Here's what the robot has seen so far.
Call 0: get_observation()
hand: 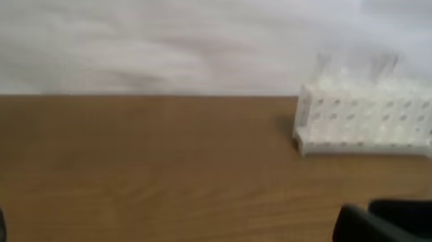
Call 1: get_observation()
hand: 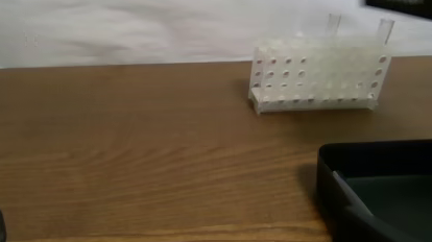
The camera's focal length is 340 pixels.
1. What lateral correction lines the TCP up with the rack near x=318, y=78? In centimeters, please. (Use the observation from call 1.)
Right 19.9 cm.
